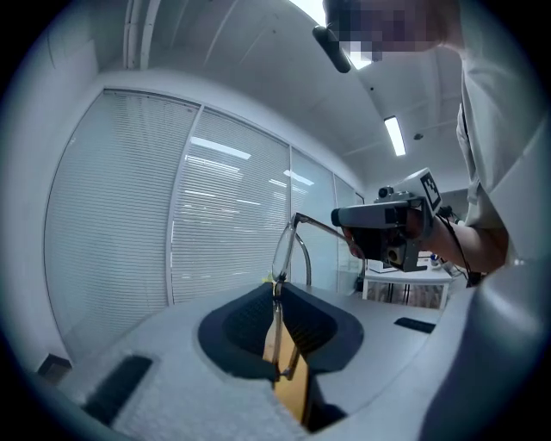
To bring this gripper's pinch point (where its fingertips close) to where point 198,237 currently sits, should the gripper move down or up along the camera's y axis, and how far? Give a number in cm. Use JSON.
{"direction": "down", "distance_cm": 7.2}

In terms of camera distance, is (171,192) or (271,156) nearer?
(171,192)

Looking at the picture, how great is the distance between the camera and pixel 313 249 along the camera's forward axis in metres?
1.532

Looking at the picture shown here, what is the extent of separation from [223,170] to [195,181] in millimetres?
236

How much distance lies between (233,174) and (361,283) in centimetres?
297.6

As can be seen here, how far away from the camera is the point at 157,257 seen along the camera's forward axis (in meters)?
0.643

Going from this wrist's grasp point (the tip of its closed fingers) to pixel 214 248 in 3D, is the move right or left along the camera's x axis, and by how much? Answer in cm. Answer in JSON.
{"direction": "left", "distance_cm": 45.5}

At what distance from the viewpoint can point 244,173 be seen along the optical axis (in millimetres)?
1088

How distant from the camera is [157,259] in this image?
63.9 centimetres

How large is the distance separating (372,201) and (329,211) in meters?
2.314

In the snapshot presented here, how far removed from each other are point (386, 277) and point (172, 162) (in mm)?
2167

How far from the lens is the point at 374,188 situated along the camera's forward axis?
3081 mm

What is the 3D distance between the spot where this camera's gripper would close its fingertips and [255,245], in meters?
1.007

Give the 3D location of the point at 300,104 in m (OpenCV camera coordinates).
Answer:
(0.395, -1.888, 1.705)

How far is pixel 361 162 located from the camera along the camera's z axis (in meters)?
3.112

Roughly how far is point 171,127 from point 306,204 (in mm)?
1522

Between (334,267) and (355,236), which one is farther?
(334,267)

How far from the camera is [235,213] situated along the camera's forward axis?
1008mm

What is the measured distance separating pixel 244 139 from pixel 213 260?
1109 mm

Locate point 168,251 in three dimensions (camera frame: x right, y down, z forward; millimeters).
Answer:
(-694, 210, 686)

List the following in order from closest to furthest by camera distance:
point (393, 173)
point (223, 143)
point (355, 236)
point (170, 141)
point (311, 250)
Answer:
point (355, 236) → point (170, 141) → point (223, 143) → point (311, 250) → point (393, 173)

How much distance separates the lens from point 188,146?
2.614ft

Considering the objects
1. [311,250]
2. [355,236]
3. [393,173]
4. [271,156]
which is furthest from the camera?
[393,173]

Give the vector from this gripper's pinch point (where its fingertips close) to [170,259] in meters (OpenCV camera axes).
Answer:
(-0.694, 0.210, 0.584)

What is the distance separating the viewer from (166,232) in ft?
2.278

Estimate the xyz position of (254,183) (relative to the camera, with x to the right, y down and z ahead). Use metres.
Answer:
(-0.193, -0.320, 1.135)

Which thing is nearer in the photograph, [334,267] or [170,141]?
[170,141]
